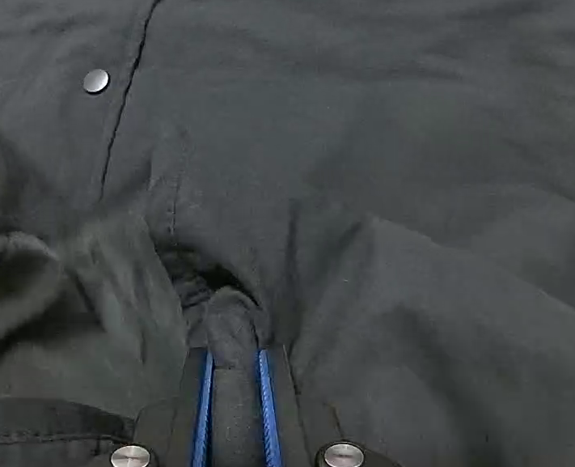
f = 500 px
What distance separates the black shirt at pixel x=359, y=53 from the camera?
6.9 inches

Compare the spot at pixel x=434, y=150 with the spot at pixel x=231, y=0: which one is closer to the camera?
the spot at pixel x=434, y=150

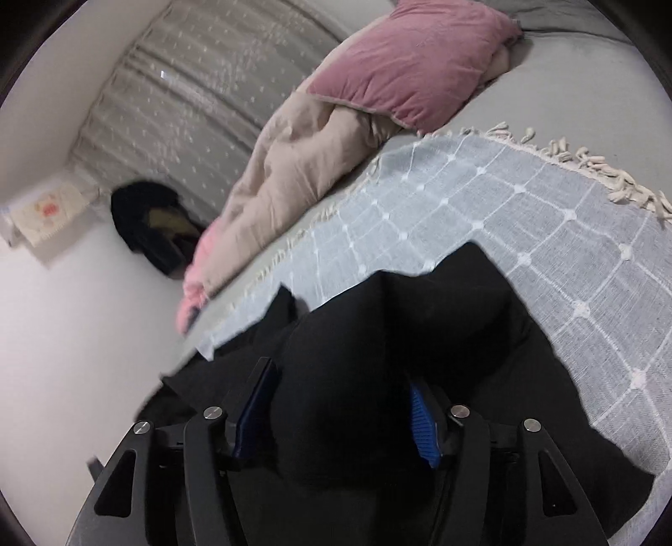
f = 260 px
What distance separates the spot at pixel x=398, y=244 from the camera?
12.8 inches

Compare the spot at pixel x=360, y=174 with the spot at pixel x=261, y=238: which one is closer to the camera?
the spot at pixel x=360, y=174

